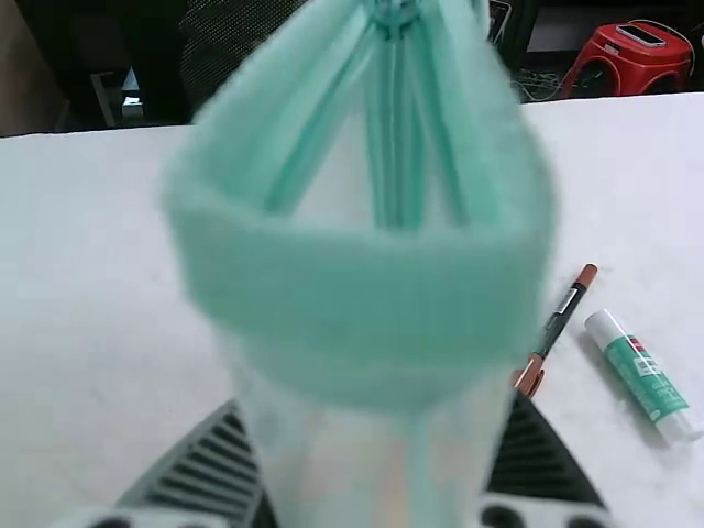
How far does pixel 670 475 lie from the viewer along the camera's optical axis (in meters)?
0.240

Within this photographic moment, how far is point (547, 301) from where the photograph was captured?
0.315 m

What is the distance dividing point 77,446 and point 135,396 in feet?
0.110

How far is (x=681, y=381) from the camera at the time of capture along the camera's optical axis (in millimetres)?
280

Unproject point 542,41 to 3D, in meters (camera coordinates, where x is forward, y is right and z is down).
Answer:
(1.448, 0.553, -0.654)

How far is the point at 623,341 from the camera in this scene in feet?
0.915

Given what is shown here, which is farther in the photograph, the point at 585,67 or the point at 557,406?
the point at 585,67

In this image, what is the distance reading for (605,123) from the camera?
0.484m

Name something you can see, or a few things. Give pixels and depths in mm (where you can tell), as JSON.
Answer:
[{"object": "brown pen", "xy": [556, 323], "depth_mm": 297}, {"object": "white glue stick", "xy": [640, 375], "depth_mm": 264}, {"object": "mint green pouch", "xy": [363, 298]}]

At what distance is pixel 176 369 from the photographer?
10.75 inches

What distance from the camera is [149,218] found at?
36.2 cm

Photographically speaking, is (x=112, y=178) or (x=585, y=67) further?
(x=585, y=67)

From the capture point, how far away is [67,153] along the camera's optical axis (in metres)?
0.418

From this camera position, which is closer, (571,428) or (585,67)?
(571,428)

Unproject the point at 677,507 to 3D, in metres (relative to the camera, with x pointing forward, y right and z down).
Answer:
(0.229, 0.150, 0.112)

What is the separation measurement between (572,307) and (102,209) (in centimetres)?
33.2

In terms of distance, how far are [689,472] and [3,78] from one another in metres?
1.284

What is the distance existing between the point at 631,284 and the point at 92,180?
1.320ft
